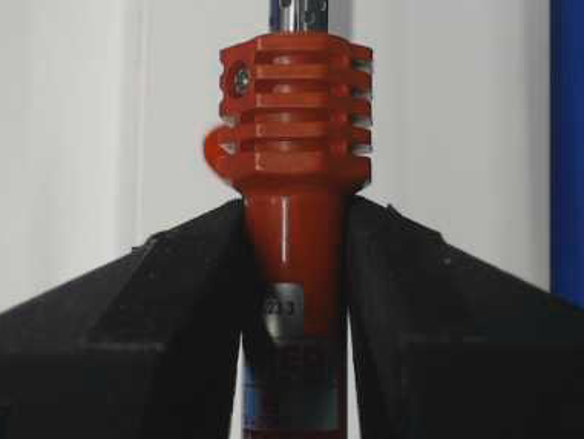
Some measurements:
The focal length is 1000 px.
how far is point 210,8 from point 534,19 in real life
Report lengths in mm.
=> 109 millimetres
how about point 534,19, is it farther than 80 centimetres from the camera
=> no
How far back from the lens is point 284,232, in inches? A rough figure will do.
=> 6 inches
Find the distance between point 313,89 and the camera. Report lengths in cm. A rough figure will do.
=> 15 centimetres
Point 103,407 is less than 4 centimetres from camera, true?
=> no
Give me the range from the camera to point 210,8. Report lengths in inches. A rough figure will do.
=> 12 inches
